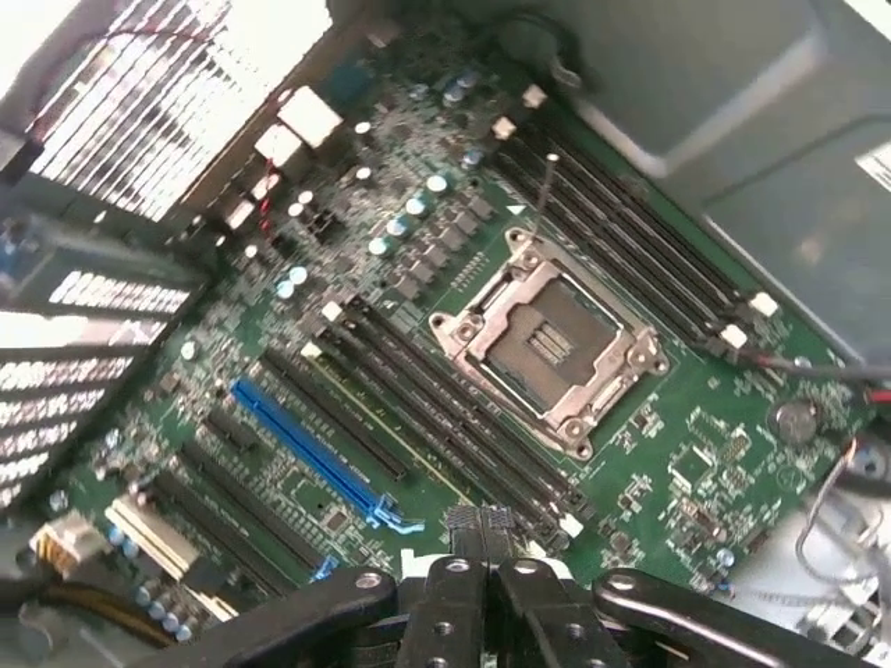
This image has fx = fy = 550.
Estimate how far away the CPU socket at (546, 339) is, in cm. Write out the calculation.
Actual span ≈ 8.3 cm
Edges: (486, 285), (616, 402)
Span in the image = √((616 − 486)² + (402 − 285)²) = 175 px
Distance = focal length × actual span / span in the image = 550 × 8.3 / 175 = 26.1 cm
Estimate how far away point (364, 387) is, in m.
0.268
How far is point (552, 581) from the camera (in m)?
0.099
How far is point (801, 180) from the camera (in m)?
0.194
